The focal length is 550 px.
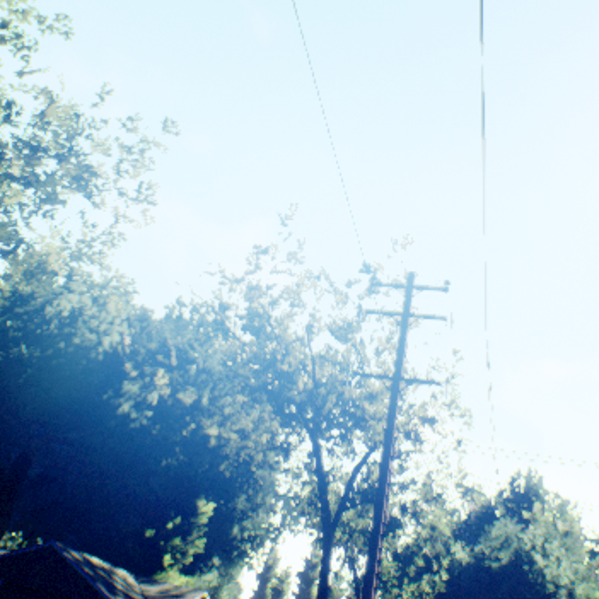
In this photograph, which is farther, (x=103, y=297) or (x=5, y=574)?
(x=103, y=297)

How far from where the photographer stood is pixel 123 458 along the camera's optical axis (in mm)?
58405

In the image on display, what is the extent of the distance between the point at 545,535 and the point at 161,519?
139 feet

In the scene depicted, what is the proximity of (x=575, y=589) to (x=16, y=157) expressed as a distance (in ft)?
224

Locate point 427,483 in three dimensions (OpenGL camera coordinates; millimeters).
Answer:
(9636, -13029, -41963)

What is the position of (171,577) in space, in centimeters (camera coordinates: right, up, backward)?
(-1180, -2586, -5912)

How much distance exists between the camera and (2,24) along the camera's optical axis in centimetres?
1494

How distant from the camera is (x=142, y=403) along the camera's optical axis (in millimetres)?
58696

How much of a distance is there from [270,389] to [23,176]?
68.0 feet

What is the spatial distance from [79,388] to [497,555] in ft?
158

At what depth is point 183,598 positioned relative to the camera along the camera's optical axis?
40.1 metres

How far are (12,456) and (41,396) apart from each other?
70.5 feet

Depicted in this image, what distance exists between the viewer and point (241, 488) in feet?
232

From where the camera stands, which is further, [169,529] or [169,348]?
[169,348]

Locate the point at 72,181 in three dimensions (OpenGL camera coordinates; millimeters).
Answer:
(-8760, 4807, -21821)

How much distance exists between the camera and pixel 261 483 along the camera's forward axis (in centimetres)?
7020

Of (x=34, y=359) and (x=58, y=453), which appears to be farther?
(x=58, y=453)

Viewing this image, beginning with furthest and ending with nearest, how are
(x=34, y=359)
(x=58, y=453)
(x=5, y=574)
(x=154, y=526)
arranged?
(x=58, y=453)
(x=154, y=526)
(x=34, y=359)
(x=5, y=574)

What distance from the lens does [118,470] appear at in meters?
57.8

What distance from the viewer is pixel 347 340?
36.6 m

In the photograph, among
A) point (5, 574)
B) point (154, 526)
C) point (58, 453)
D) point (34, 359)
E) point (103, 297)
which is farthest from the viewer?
point (103, 297)

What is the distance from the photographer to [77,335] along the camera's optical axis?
206ft

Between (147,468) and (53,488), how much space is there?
933 centimetres
